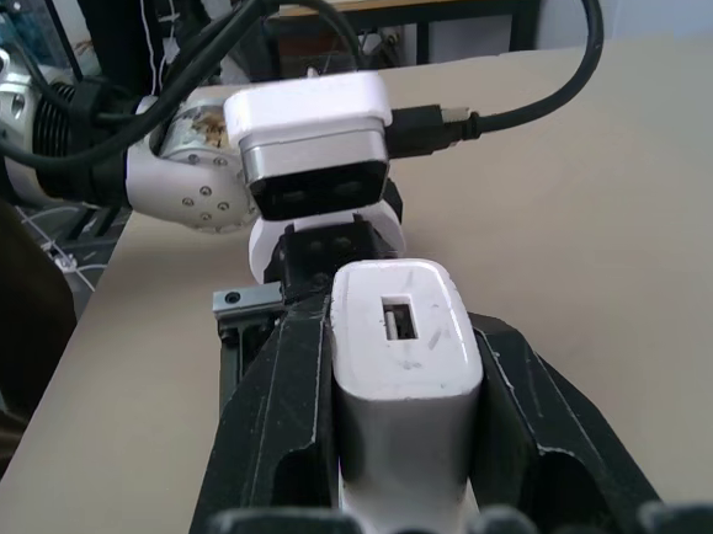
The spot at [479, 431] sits 0.074 meters from the camera.
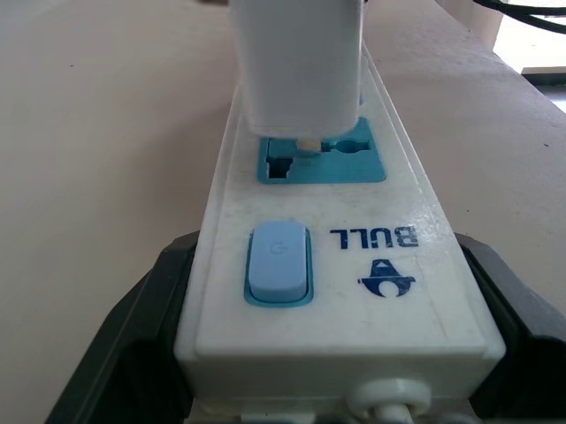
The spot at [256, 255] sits 0.068 meters from the camera.
